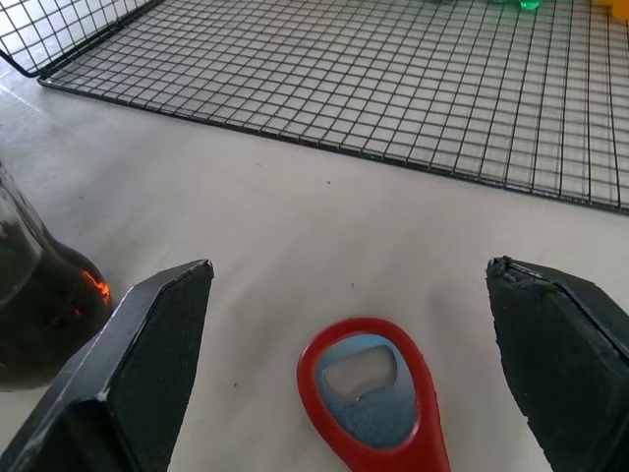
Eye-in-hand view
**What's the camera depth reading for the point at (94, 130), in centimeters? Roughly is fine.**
23 centimeters.

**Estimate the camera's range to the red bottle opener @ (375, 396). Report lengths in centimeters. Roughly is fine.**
12 centimeters.

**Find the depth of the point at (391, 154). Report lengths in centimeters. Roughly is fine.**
20 centimeters.

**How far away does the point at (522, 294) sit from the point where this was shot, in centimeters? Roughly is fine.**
8 centimeters.

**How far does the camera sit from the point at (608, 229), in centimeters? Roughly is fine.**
17 centimeters.

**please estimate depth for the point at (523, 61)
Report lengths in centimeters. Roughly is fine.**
25 centimeters.

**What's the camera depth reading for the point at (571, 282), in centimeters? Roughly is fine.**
7 centimeters.

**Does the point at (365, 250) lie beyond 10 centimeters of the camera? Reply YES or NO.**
YES.

